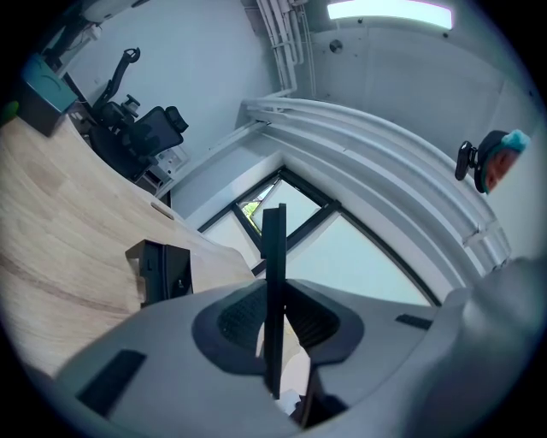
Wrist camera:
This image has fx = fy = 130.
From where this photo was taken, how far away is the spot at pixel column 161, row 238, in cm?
Roughly 32.2 cm.
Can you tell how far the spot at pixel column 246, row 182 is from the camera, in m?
Somewhere near 1.527 m.
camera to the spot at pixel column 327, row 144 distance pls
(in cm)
Depth: 112.4 cm.
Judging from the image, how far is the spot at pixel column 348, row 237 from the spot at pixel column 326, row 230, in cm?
Around 22.4 cm, point to point.
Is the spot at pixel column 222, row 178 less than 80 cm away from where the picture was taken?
Nope
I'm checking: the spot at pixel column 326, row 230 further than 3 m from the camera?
Nope
